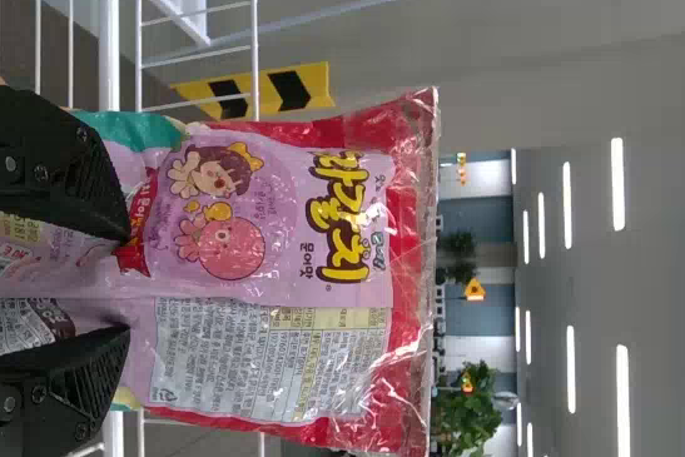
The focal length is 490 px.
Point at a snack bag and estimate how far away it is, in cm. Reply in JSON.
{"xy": [262, 287], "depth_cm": 19.3}
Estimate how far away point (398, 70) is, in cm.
126.7
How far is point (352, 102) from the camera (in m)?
1.409
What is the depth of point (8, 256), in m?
0.191
